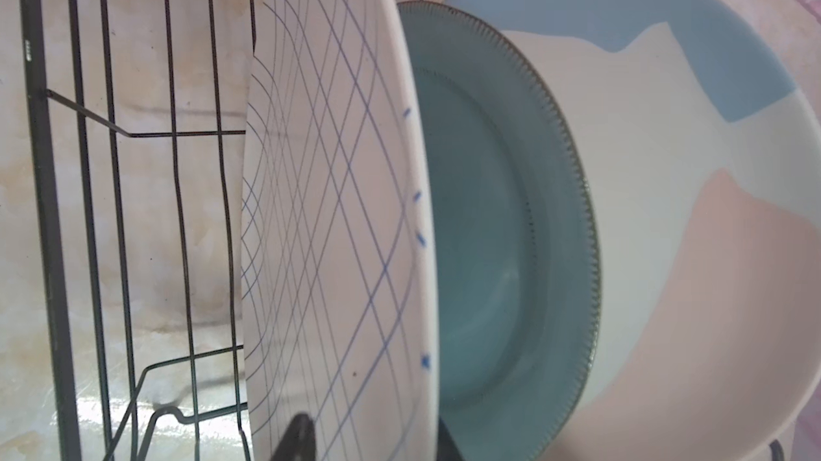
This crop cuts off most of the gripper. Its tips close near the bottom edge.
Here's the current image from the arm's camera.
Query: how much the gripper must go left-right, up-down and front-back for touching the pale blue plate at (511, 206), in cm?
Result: It needs 6.1 centimeters to the right, 0.5 centimeters up and 9.0 centimeters forward.
